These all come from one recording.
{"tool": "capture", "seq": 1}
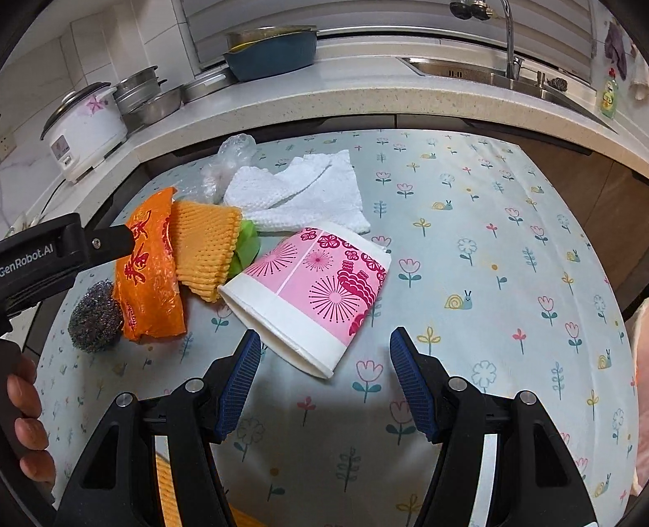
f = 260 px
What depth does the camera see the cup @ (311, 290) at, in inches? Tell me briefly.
Around 5.2 in.
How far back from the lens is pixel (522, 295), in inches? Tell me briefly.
Estimated at 5.5 in.
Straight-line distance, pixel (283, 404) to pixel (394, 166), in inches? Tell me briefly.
My estimate is 9.9 in.
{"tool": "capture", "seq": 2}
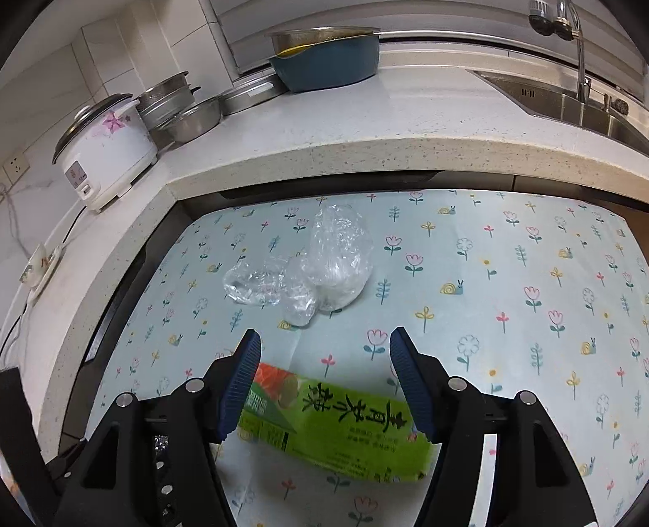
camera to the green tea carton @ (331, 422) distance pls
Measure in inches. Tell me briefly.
I'd estimate 5.2 in.
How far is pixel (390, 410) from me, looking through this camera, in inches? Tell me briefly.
4.9 in, roughly.
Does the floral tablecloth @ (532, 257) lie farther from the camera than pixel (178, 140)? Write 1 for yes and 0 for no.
0
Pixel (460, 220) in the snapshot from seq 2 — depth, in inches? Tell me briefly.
Depth: 9.1 in.
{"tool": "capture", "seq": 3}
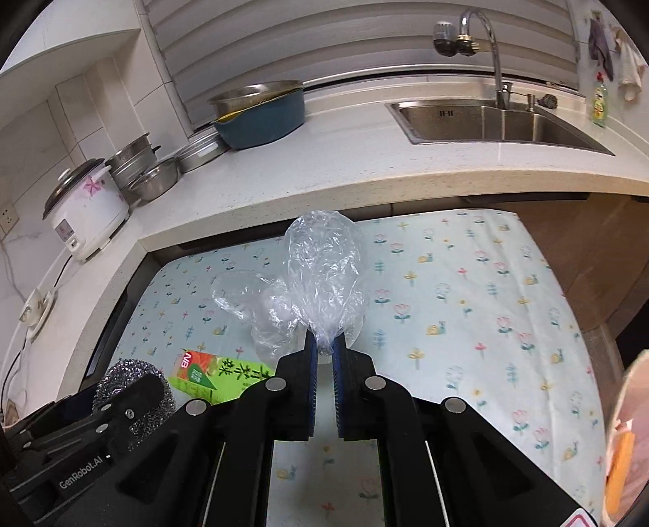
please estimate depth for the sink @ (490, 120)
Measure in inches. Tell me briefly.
It's roughly 23.7 in from the lens.
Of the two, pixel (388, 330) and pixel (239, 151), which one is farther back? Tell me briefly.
Pixel (239, 151), it's more distant.
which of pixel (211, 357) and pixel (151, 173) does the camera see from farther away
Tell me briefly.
Pixel (151, 173) is deeper.
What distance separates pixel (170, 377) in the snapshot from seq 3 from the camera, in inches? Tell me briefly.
Its depth is about 9.8 in.
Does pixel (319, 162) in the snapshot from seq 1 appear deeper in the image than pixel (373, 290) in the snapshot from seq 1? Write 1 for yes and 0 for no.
1
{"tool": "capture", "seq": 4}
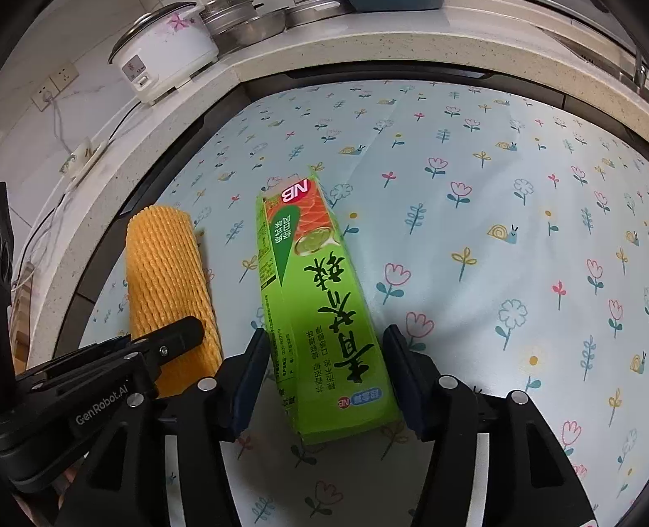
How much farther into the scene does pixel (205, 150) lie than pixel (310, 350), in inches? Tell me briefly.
My estimate is 8.3 in.
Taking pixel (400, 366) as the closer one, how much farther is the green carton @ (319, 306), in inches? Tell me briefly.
That's about 1.1 in.
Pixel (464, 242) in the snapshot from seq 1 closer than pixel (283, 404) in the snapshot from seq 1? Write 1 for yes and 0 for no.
0
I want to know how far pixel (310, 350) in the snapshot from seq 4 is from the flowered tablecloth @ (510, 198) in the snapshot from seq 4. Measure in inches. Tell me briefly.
Looks like 6.2 in.
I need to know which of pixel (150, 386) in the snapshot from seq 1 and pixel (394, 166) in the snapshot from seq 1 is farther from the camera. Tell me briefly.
Pixel (394, 166) in the snapshot from seq 1 is deeper.
